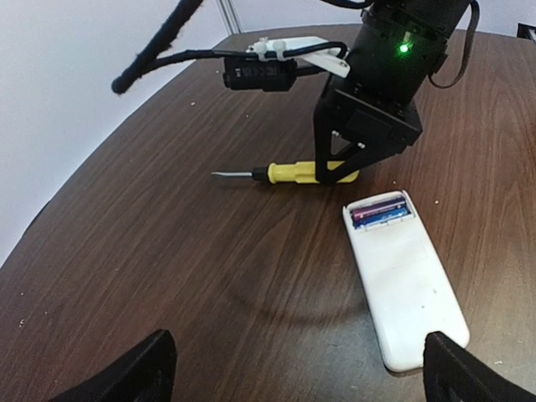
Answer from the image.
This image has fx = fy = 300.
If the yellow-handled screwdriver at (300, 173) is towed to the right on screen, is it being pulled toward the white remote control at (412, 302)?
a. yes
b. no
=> a.
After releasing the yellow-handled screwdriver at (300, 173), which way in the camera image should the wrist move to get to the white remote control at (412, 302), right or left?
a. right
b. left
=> a.
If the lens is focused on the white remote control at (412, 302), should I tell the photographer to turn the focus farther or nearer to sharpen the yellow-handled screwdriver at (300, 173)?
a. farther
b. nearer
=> a.
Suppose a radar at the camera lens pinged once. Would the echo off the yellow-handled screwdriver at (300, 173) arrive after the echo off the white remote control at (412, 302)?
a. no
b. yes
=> b.
